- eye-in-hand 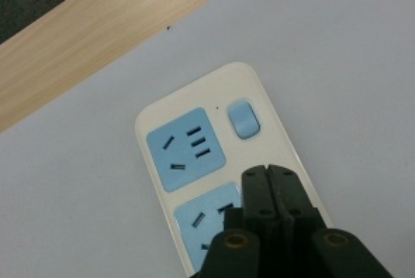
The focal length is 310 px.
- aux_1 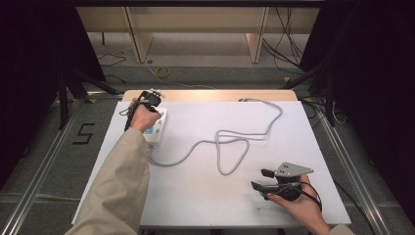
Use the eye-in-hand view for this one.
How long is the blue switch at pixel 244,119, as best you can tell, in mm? around 19 millimetres
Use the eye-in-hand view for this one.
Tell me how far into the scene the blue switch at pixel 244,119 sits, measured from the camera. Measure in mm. 151 millimetres, roughly.
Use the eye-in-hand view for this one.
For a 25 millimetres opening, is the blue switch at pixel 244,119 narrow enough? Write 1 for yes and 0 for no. 1
